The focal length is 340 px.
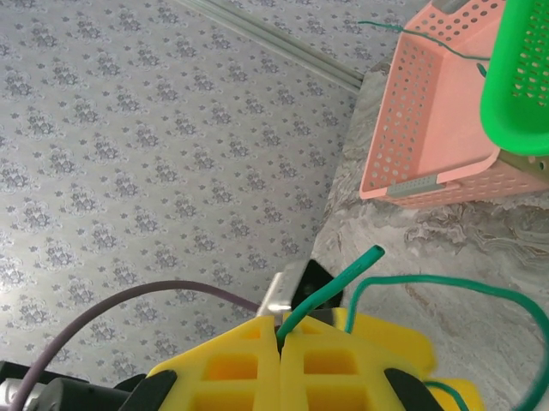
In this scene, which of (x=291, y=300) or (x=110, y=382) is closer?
(x=291, y=300)

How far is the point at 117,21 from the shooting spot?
73.3 centimetres

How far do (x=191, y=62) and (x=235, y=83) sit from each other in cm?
11.0

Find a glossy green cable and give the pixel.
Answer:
[331,287]

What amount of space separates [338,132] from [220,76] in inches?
12.91

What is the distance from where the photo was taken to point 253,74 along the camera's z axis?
32.21 inches

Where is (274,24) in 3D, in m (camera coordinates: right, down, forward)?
(-0.004, -0.438, 0.802)

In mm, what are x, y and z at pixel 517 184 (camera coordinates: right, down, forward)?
(226, -20, 310)

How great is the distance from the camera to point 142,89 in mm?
736

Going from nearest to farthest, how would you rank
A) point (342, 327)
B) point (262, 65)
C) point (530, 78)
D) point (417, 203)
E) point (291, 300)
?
point (342, 327) < point (291, 300) < point (530, 78) < point (417, 203) < point (262, 65)

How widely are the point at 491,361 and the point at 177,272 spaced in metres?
0.586

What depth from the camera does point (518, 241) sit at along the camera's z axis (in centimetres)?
31.6

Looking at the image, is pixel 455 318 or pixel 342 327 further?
pixel 455 318

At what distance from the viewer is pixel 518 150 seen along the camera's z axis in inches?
9.52

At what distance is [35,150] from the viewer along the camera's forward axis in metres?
0.664

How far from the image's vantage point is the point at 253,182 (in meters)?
0.793

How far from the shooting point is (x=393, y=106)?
496mm

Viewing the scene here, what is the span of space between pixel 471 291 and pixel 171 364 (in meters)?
0.360
